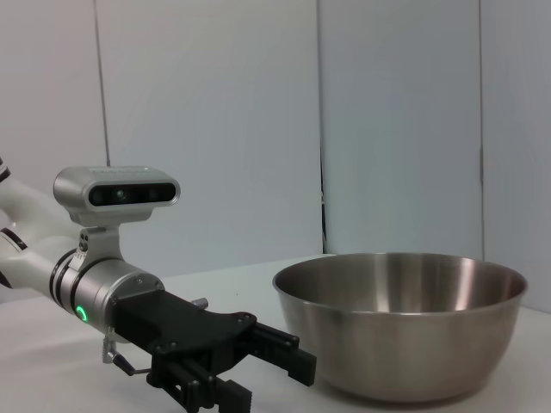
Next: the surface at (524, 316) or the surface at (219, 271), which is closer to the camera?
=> the surface at (524, 316)
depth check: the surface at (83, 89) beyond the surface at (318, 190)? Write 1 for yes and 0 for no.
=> 0
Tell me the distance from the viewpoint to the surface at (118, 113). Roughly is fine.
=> 86 centimeters
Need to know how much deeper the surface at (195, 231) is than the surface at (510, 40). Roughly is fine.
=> 30 centimeters
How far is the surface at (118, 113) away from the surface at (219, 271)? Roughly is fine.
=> 33 centimeters
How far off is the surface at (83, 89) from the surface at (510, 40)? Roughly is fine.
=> 62 centimeters
